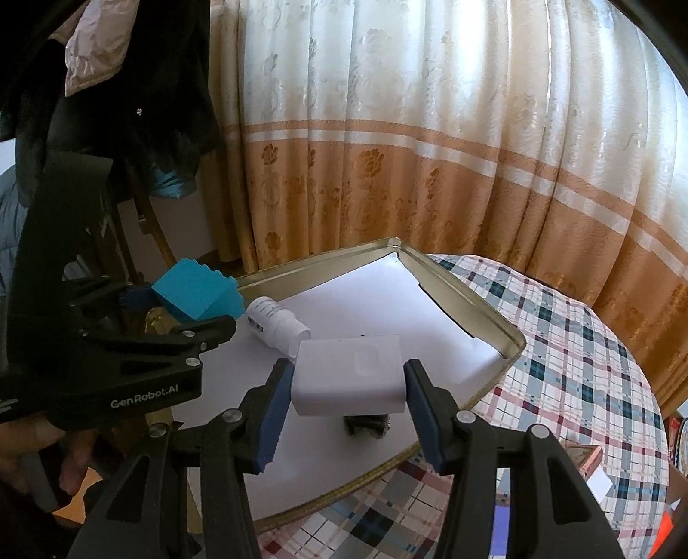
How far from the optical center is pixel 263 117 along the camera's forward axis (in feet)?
2.332

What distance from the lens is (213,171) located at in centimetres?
98.1

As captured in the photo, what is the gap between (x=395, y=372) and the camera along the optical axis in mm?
110

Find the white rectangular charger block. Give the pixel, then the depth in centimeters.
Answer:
[350,374], 11.2 centimeters

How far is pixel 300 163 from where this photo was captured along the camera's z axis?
80.8 cm

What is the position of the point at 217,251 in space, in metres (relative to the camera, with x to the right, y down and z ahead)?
(-0.721, -0.251, 1.329)

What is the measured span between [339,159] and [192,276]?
0.643 m

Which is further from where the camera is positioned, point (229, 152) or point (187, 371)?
point (229, 152)

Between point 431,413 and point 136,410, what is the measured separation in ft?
0.374

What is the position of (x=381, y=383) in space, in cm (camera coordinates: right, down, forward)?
(1.5, 3.7, 10.7)

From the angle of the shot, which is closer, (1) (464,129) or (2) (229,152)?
(1) (464,129)

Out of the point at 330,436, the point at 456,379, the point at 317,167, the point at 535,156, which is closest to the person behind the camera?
the point at 330,436

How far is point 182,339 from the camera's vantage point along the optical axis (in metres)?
0.117

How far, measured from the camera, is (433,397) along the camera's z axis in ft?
0.275

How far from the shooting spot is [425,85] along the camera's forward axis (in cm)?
40.3

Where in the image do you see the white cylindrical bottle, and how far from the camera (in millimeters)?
(275, 325), 205 millimeters

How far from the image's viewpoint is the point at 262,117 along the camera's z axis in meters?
0.711

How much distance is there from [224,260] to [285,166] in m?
0.704

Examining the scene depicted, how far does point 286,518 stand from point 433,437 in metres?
0.088
